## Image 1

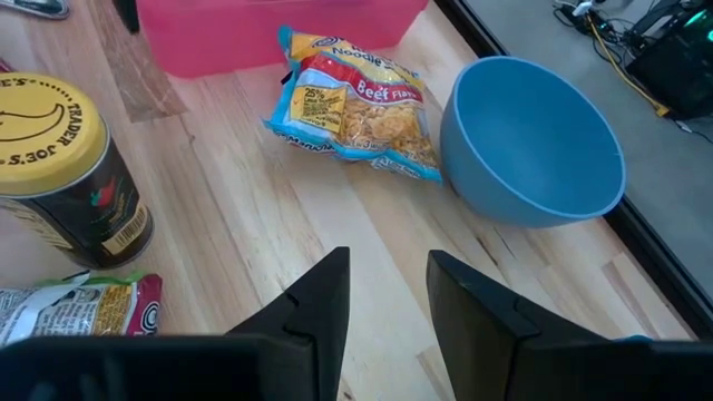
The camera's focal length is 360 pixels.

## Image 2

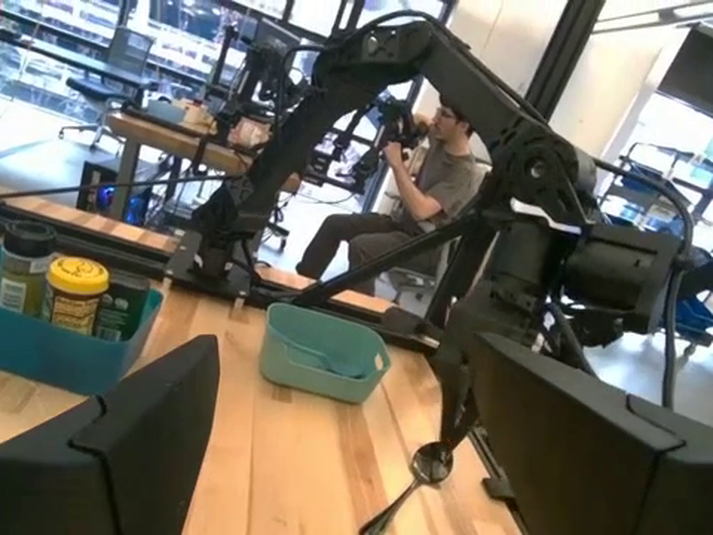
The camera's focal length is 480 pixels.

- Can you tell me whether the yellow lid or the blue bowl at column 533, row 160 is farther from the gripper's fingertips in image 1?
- the blue bowl
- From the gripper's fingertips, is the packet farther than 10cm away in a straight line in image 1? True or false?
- true
